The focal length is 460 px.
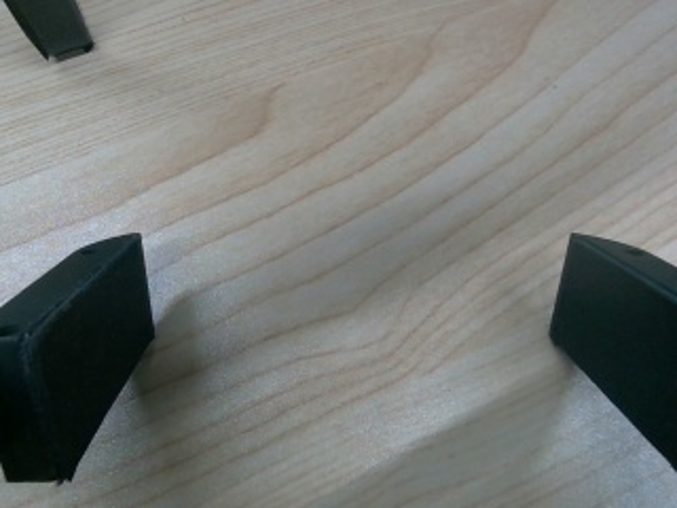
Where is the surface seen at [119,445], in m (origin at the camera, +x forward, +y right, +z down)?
(0.087, -0.043, 0.038)

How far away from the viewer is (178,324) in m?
0.098

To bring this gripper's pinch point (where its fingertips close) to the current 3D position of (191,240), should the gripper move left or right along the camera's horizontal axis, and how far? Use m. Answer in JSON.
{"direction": "left", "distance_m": 0.038}

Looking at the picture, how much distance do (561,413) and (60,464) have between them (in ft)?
0.300

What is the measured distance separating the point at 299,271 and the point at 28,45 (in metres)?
0.105

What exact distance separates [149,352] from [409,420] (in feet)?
0.183

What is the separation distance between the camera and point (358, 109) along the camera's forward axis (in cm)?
12.5

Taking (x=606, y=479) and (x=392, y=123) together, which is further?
(x=392, y=123)

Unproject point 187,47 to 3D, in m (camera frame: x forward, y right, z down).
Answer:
(0.130, -0.044, -0.060)

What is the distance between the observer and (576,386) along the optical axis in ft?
0.324

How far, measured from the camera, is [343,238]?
109 millimetres

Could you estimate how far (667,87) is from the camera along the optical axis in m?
0.136

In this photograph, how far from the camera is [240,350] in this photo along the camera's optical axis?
0.096m

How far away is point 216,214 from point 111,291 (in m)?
0.038

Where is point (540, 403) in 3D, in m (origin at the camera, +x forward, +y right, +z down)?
(0.097, 0.041, 0.031)

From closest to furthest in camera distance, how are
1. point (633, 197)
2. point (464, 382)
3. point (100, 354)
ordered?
point (100, 354) → point (464, 382) → point (633, 197)

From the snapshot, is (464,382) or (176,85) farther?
(176,85)

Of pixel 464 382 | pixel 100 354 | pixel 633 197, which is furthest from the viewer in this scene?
pixel 633 197

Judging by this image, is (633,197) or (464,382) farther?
(633,197)

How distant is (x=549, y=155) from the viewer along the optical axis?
0.405 feet

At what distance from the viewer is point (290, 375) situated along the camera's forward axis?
95mm

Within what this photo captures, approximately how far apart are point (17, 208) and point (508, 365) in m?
0.119

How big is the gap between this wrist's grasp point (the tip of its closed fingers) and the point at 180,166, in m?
0.052

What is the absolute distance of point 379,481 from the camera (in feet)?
0.289

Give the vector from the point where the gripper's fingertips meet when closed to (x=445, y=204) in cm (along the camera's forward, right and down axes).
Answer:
(0.2, 2.2, -1.9)

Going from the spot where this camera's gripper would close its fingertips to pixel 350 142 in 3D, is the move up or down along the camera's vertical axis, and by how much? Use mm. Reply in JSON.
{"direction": "up", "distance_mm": 36}

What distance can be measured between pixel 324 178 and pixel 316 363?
0.151ft
